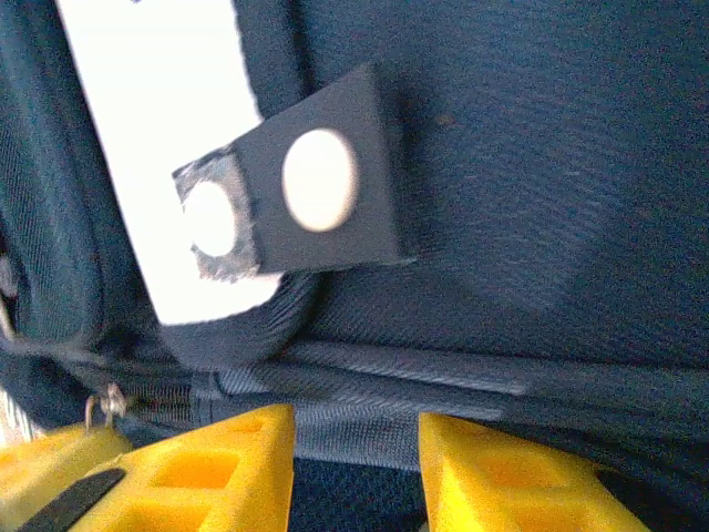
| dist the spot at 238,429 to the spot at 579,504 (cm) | 5.5 |
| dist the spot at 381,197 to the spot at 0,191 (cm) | 14.5 |
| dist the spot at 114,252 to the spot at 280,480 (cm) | 8.6 |
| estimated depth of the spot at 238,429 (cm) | 7.8 |
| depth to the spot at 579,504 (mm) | 57 |
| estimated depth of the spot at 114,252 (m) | 0.125 |
